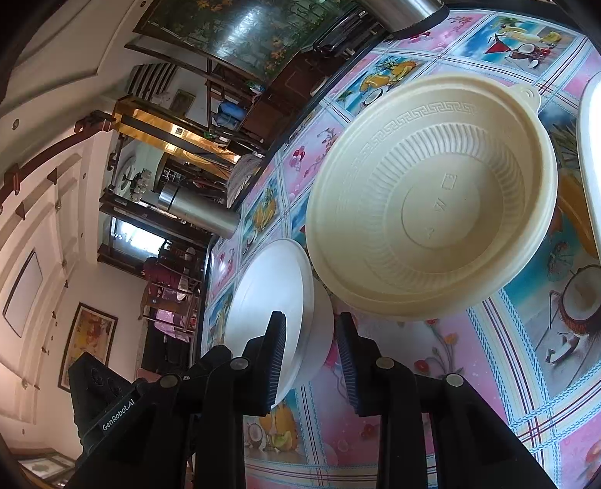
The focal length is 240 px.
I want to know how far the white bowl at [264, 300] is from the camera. 7.8 inches
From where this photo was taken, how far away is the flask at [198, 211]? 18.2 inches
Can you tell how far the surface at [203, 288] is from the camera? 22.2 inches
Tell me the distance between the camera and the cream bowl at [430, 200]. 5.3 inches
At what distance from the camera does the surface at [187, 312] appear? 87.9 inches
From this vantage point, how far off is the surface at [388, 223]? 6.1 inches
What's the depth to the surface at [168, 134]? 101.9 inches
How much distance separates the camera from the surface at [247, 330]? 7.9 inches
